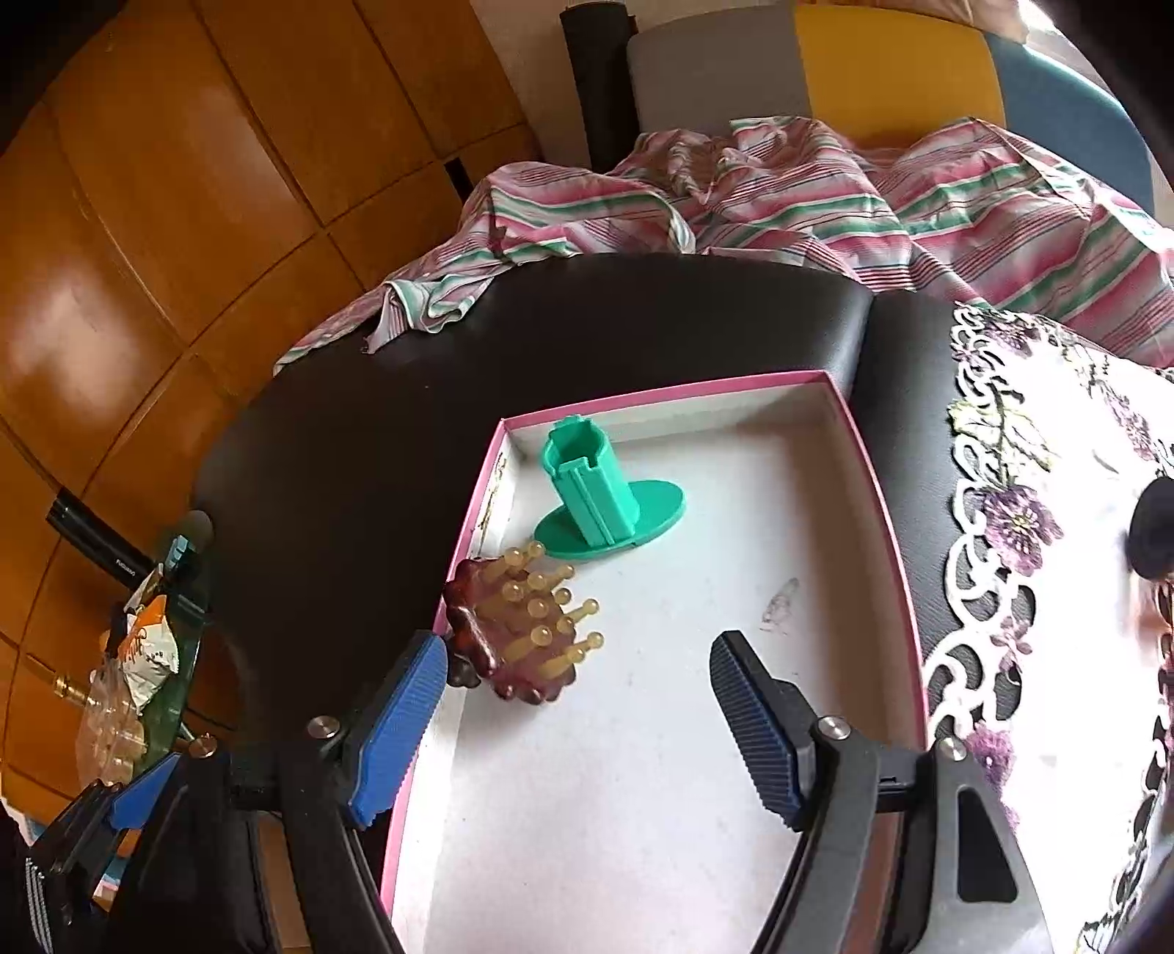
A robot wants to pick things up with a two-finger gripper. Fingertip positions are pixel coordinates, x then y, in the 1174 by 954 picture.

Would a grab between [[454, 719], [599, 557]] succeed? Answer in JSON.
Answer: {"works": true}

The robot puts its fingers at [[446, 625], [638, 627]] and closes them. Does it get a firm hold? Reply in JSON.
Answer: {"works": true}

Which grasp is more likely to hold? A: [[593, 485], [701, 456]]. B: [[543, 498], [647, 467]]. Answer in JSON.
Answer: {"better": "B", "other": "finger_hits_object"}

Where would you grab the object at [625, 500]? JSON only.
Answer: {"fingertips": [[566, 564], [613, 427]]}

